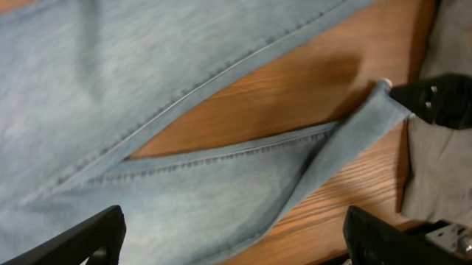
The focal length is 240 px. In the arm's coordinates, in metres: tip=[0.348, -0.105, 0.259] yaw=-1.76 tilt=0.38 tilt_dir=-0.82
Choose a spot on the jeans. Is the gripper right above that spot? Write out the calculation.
Jeans: pixel (112, 63)
Spot straight below the gripper: (194, 129)
Gap right in the image ≈ -0.106 m
Gap up in the image ≈ 0.091 m
Image right, in the arm's axes = (cos(yaw), sin(yaw)) = (cos(-1.76), sin(-1.76)) = (-0.188, -0.982)
Image up, in the arm's axes = (-sin(yaw), cos(yaw)) = (0.982, -0.188)
Move = gap right * image right + gap up * image up = -0.106 * (-0.188, -0.982) + 0.091 * (0.982, -0.188) = (0.109, 0.087) m
Goal = tip + move = (0.348, -0.105) + (0.109, 0.087) = (0.457, -0.018) m
Length of the move = sqrt(0.109^2 + 0.087^2) = 0.139 m
Lined up (within 0.02 m)? 0.139 >= 0.02, so no
